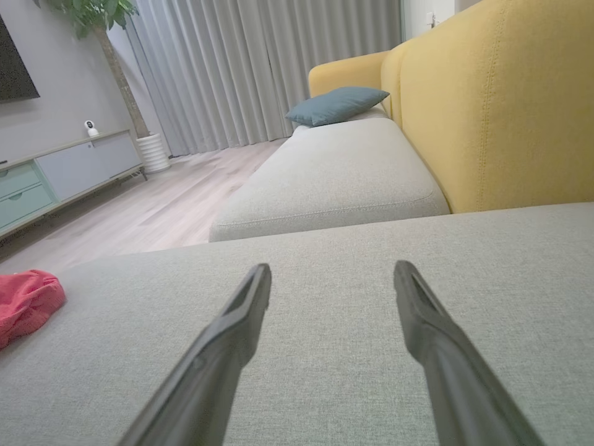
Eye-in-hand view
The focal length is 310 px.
Q: Say the depth of the low cabinet @ (25, 186). No need to be exact.
A: ~209 centimeters
Q: Find the distance between the surface at (206, 70) and the camera. No need to be exact.
A: ~371 centimeters
Q: Give the depth of the surface at (461, 266) relative to the camera. No need to be exact.
A: ~31 centimeters
Q: From the viewpoint of this shot, is the surface at (86, 165) under 200 centimeters away?
A: Nope
